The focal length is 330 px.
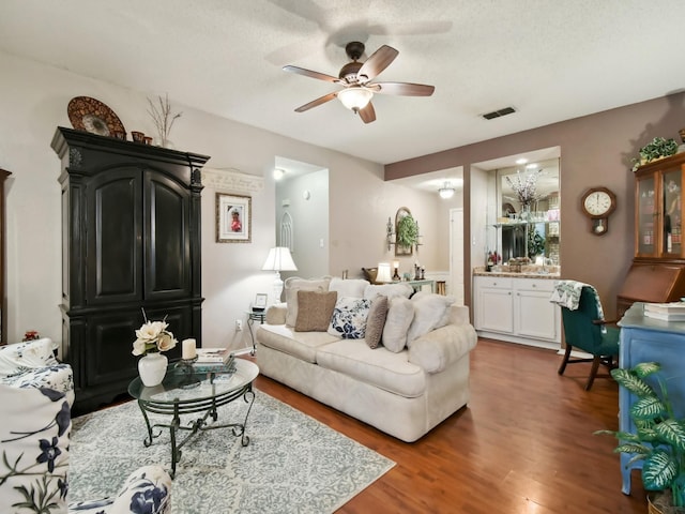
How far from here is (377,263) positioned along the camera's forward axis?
19.5 ft

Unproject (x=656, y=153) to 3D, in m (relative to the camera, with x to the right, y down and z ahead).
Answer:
(3.06, -1.01, 3.26)

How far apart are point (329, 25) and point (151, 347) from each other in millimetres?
2469

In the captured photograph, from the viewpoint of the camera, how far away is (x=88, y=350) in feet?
8.59

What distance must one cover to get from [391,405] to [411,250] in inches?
187

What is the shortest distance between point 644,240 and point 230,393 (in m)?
4.13

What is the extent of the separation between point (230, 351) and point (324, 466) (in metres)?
2.44

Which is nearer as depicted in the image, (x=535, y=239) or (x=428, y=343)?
(x=428, y=343)

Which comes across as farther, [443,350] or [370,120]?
[370,120]

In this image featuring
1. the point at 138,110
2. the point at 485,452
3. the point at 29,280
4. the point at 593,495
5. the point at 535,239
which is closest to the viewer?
the point at 593,495

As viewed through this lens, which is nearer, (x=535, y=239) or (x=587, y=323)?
(x=587, y=323)

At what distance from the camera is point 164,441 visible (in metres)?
2.22

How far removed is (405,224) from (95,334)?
506cm

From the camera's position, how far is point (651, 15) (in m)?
2.25

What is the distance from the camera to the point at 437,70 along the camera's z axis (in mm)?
2949

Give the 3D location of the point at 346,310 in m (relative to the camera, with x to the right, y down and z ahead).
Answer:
(0.03, 0.49, 3.07)

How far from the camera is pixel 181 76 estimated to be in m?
3.06

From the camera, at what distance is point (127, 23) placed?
2344mm

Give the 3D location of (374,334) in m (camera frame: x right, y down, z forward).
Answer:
(0.25, 0.62, 2.66)

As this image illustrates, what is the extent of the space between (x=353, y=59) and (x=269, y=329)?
2519mm

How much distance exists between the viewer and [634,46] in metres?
2.59

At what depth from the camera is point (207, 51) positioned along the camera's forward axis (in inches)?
105

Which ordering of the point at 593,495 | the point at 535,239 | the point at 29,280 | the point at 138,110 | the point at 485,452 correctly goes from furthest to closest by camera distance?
the point at 535,239, the point at 138,110, the point at 29,280, the point at 485,452, the point at 593,495
